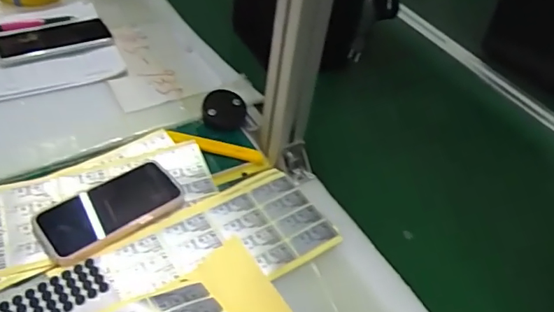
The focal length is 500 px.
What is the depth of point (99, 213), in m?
0.544
